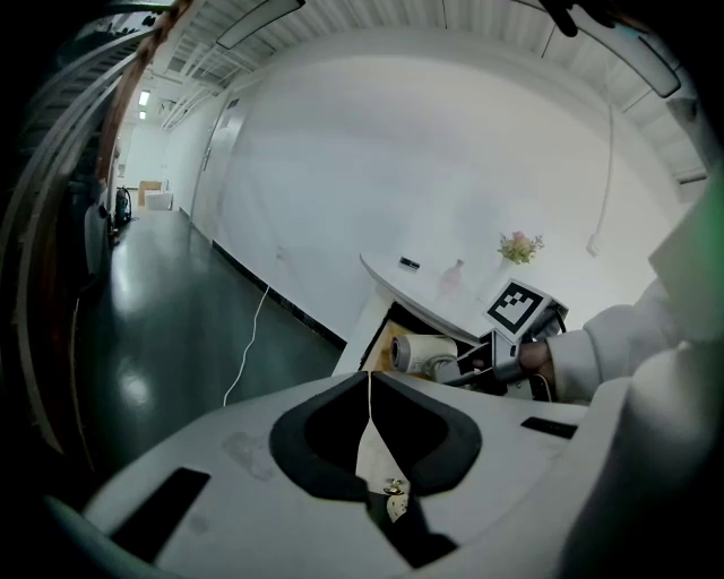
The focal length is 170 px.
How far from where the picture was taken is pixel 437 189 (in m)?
0.734

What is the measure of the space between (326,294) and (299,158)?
95.7 centimetres

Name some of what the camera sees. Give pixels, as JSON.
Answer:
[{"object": "ceiling lamps", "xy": [143, 100]}]

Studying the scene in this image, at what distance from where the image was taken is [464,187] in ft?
2.244

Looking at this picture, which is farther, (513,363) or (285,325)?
(285,325)

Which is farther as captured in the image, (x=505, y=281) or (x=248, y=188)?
(x=248, y=188)

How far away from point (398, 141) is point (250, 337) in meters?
1.390

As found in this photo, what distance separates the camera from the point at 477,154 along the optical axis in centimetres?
61.5

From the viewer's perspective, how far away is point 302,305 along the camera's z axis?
118.4cm

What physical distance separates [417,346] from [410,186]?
81.0cm

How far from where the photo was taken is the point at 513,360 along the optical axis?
0.133 meters

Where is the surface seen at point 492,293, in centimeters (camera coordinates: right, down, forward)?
(49.2, 1.6, 57.3)

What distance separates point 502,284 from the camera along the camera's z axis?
1.831 ft

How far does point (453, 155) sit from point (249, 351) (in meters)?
1.481

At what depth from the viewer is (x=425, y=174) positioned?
73.5 centimetres

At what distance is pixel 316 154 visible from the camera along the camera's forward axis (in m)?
0.911

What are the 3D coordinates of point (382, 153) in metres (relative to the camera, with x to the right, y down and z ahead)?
(0.095, -0.739, 0.780)

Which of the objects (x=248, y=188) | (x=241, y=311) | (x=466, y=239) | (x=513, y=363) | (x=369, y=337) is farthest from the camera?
(x=248, y=188)
